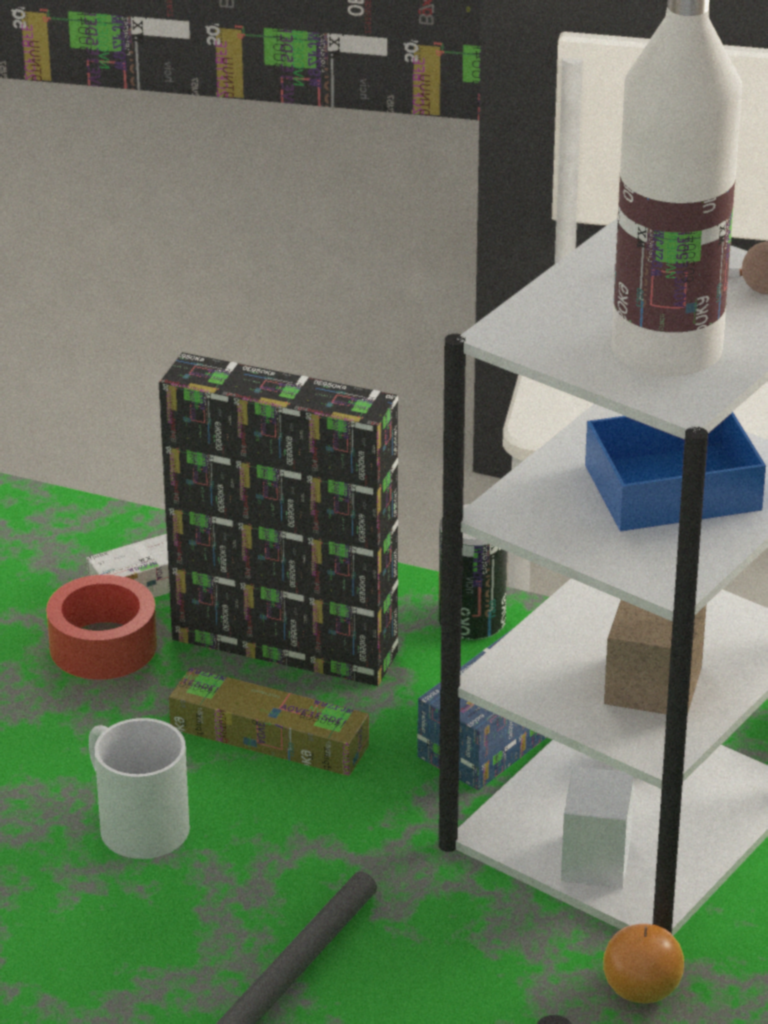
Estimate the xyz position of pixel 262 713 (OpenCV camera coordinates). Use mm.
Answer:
(-112, 186, 2846)

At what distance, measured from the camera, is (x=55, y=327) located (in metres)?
5.118

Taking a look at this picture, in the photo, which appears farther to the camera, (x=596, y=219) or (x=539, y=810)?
(x=596, y=219)

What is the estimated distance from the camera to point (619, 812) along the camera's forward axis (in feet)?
8.714

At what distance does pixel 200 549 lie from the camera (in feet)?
9.583

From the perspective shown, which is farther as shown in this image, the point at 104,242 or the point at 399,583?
the point at 104,242

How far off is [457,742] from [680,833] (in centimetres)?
23.2

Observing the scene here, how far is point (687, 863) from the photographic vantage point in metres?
2.721

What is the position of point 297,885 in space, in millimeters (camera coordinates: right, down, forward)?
(-76, 329, 2714)

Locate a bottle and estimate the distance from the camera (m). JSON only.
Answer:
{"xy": [676, 197], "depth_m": 2.307}

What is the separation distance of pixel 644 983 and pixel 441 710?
295mm

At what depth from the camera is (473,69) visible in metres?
5.643

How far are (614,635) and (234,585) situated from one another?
483 mm

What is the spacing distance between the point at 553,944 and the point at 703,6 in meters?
0.849

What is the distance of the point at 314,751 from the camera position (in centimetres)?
283.2

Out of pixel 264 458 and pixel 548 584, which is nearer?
pixel 264 458

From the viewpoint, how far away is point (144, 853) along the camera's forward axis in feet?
8.986

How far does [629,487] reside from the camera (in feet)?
8.223
